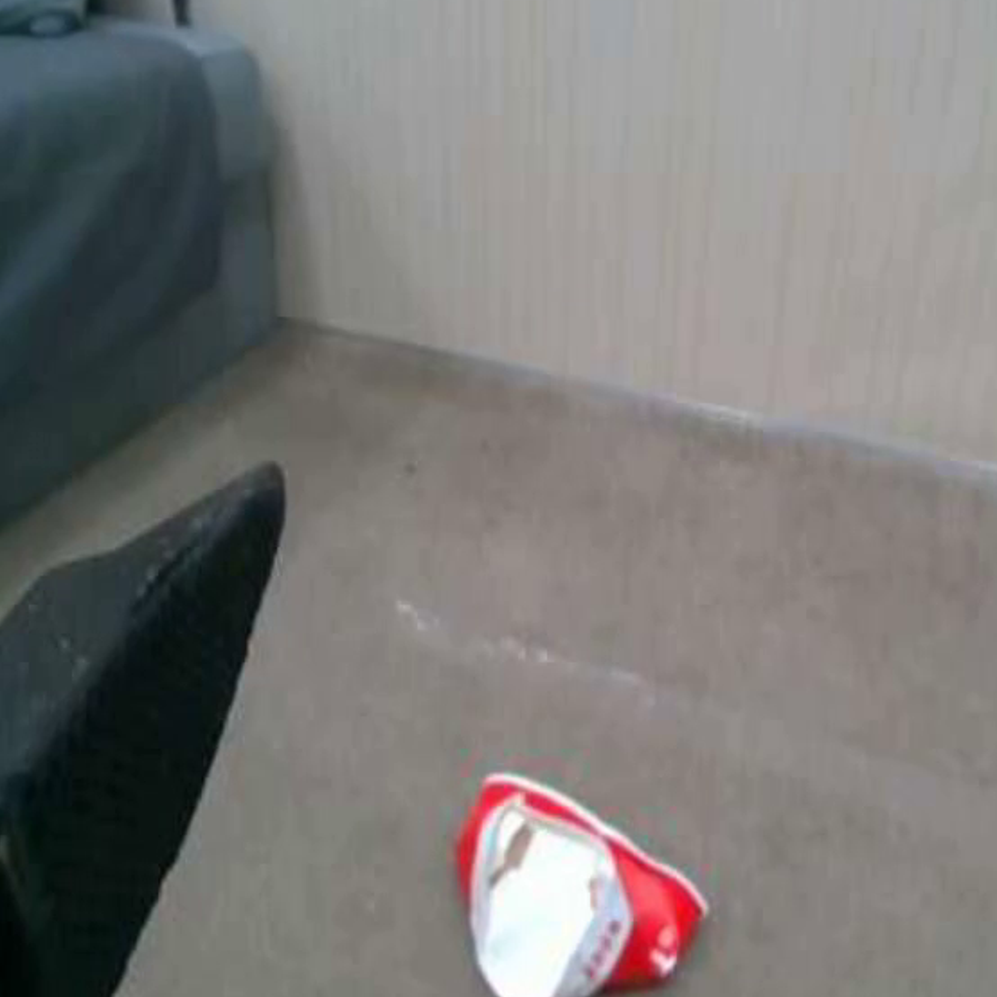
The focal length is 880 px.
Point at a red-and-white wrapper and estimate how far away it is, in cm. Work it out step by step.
Location: (573, 916)
Endpoints: (455, 848), (658, 981)
Size in the image = √((658 - 455)² + (981 - 848)²) = 243 px
Physical size ≈ 14.5 cm
Depth = focal length · physical size / size in the image = 880 · 14.5 / 243 = 52.5 cm
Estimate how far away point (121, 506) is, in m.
0.90
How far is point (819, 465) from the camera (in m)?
1.04
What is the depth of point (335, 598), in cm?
80.1
